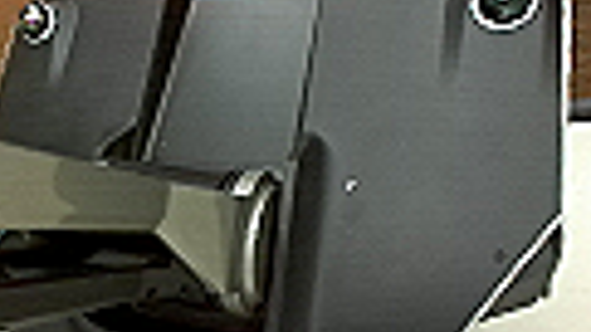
Please estimate how far the matching plate seen at <407, 178> lies from the surface at <153, 56>. -> around 32.0 cm
How long would a straight line from the surface at <539, 261> to the surface at <280, 270> be? -> around 21.7 cm
The matching plate seen at <407, 178> is how far from the camera? -> around 40.7 cm
Which has the larger depth value, the surface at <539, 261> or the surface at <51, 173>? -> the surface at <539, 261>
Give me the range from the camera to the surface at <153, 56>. -> around 51.5 cm
Let me know the depth of the surface at <280, 270>. -> around 37.3 cm
Give the depth of the surface at <300, 178> relative to the camera. -> around 42.4 cm
